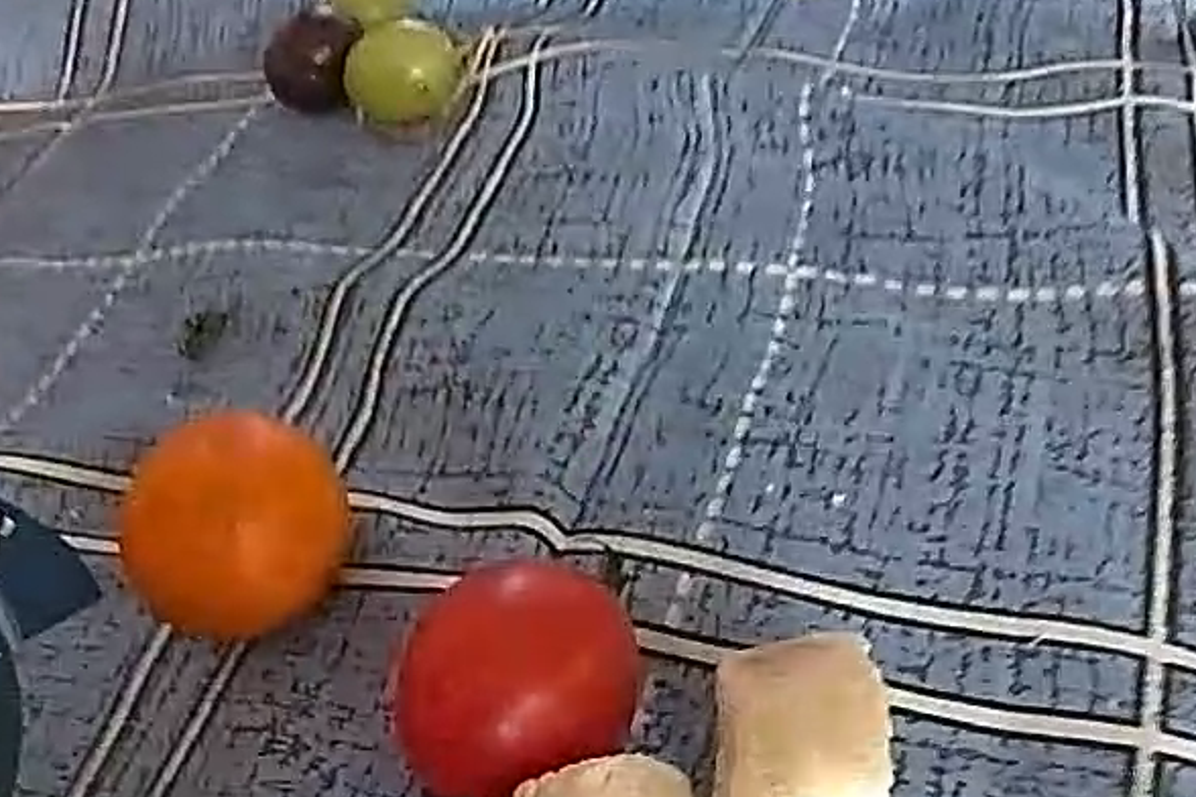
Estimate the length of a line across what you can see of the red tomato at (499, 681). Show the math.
Real size: about 3.3 cm
Endpoints: (392, 733), (629, 619)
Apparent size = sqrt((629 - 392)^2 + (733 - 619)^2) = 263 px
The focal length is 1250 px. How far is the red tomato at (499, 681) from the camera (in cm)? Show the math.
Distance = focal length * real size / apparent size = 1250 * 3.3 / 263 = 15.7 cm
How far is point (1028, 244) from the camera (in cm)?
20.6
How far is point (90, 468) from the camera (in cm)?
23.8
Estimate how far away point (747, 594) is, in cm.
18.1
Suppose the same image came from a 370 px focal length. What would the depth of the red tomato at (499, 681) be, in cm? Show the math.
Distance = focal length * real size / apparent size = 370 * 3.3 / 263 = 4.6 cm
